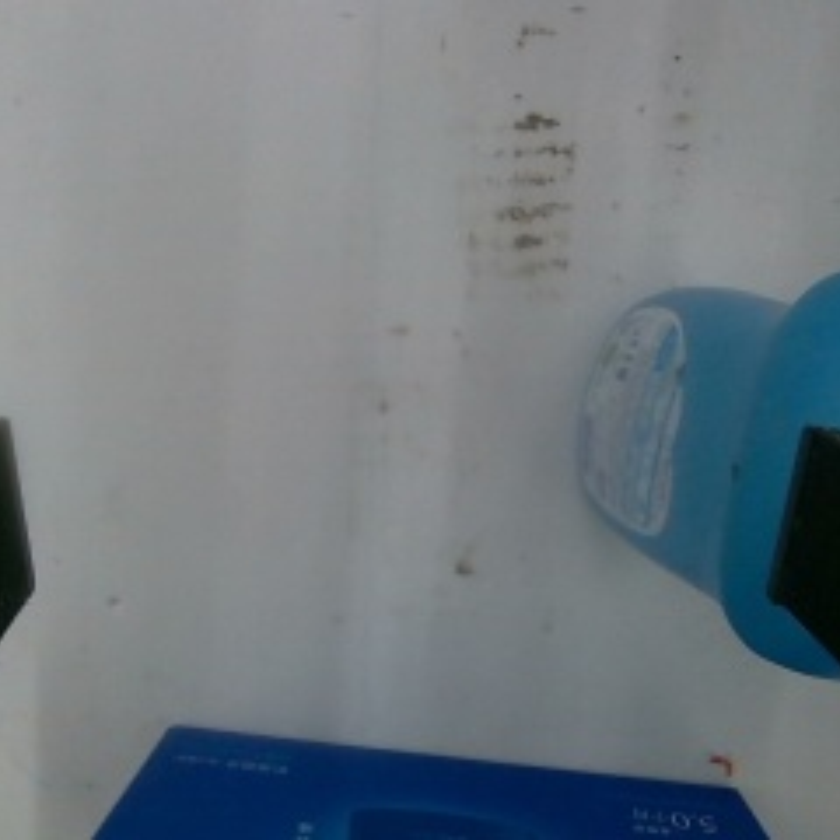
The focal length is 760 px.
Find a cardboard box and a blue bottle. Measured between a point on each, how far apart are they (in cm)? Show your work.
Cardboard box: pixel (225, 785), depth ≈ 30.1 cm
Blue bottle: pixel (733, 369), depth ≈ 17.4 cm
Offset across the image ≈ 20.6 cm
Depth offset = 30.1 - 17.4 = 12.7 cm
Straight-line distance = √(offset across the image² + depth offset²) = √(20.6² + 12.7²) = 24.2 cm
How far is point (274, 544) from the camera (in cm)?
32.8
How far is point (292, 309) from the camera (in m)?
0.314
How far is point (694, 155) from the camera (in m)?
0.287
